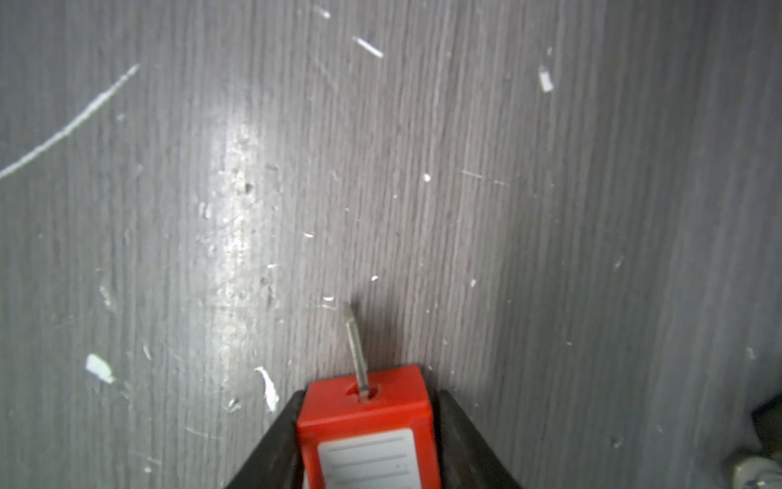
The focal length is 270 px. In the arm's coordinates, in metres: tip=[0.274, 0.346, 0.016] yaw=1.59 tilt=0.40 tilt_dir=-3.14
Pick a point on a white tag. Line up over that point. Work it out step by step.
White tag: at (373, 461)
Spot straight below the gripper: (369, 403)
Gap right in the image ≈ 0.001 m
Gap up in the image ≈ -0.004 m
Image right, in the arm's axes = (cos(yaw), sin(yaw)) = (cos(1.59), sin(1.59)) = (-0.019, 1.000)
Image up, in the arm's axes = (-sin(yaw), cos(yaw)) = (-1.000, -0.019)
Move = gap right × image right + gap up × image up = 0.001 × (-0.019, 1.000) + (-0.004) × (-1.000, -0.019) = (0.004, 0.001) m
Goal = tip + move = (0.274, 0.346) + (0.004, 0.001) = (0.278, 0.347) m
Distance to move = √(0.004² + 0.001²) = 0.004 m
Lined up before the move (within 0.02 m)? 0.004 < 0.02, so yes
